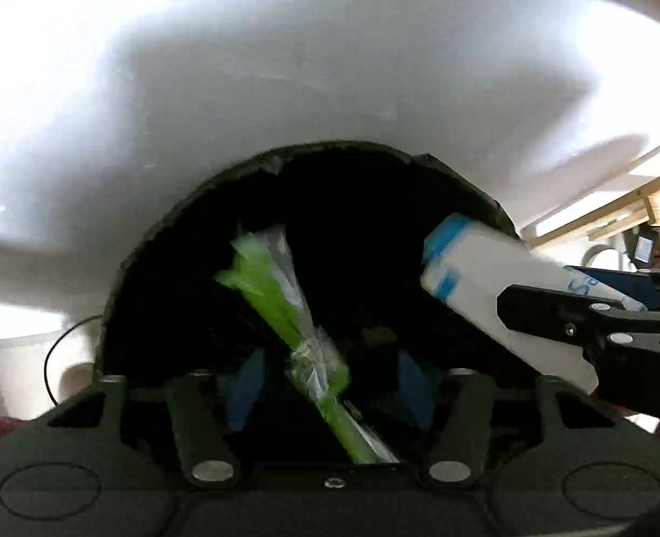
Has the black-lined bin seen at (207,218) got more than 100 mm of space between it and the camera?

yes

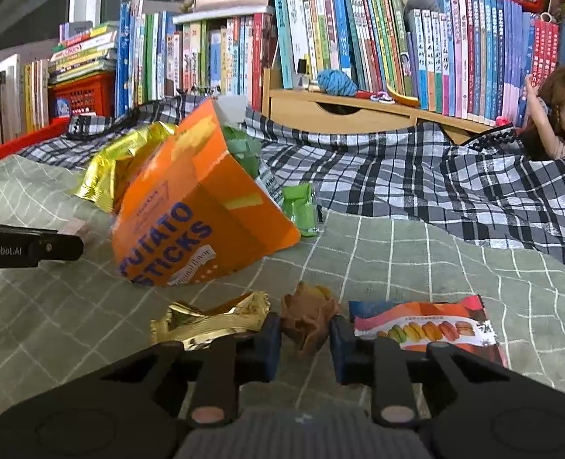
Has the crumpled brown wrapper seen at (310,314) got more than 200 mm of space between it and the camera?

no

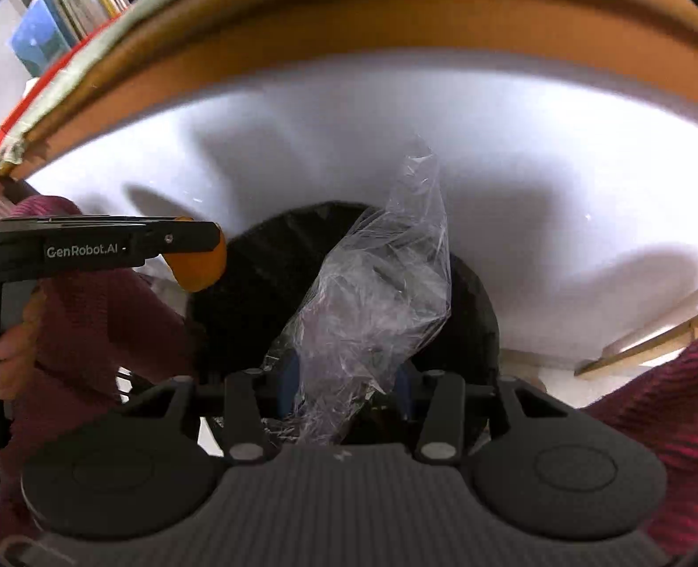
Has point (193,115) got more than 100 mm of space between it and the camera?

yes

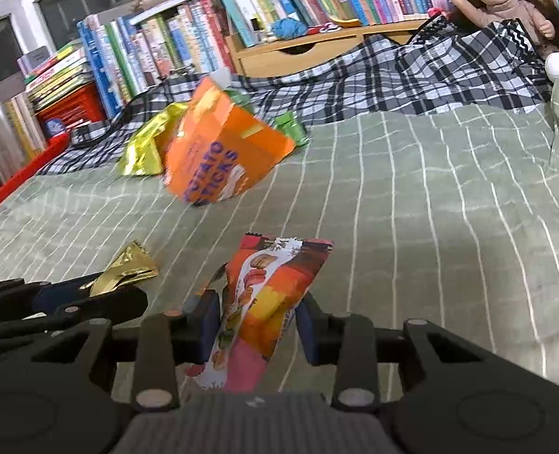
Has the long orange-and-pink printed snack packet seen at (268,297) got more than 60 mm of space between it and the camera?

yes

